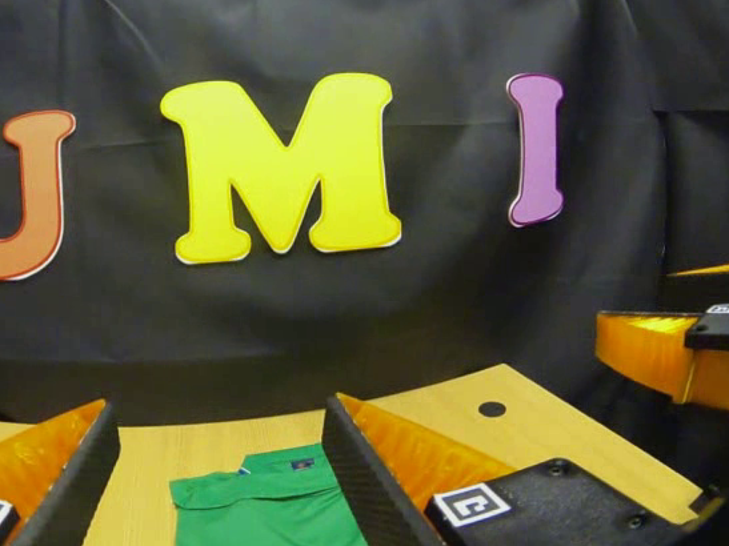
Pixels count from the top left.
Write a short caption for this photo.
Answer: Robot gripper above a folded green garment
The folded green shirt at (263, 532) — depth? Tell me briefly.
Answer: About 426 millimeters.
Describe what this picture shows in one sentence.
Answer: Orange and black gripper fingers are held over a wooden table with a folded green garment on it, in front of a black cloth backdrop with large colorful letters.
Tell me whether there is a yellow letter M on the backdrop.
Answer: Yes, there is a yellow letter M on the backdrop.
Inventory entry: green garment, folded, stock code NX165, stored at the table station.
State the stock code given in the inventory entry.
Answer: The stock code is NX165.
